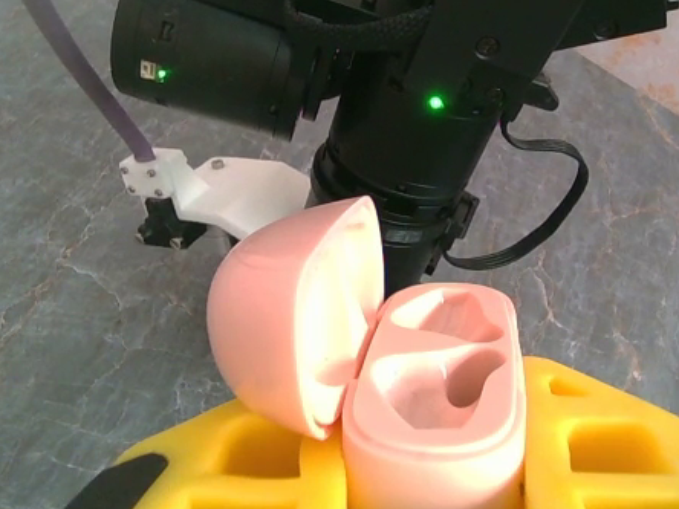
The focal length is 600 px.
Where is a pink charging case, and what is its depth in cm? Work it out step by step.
Position in the image: (438, 375)
Edge pixels: (219, 366), (522, 366)
Apparent size = 522 − 219 = 303 px
Real size ≈ 3.6 cm
Distance from the camera = focal length × real size / apparent size = 600 × 3.6 / 303 = 7.1 cm
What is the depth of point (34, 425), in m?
0.26
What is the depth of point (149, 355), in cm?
29.8
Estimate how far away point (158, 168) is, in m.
0.24
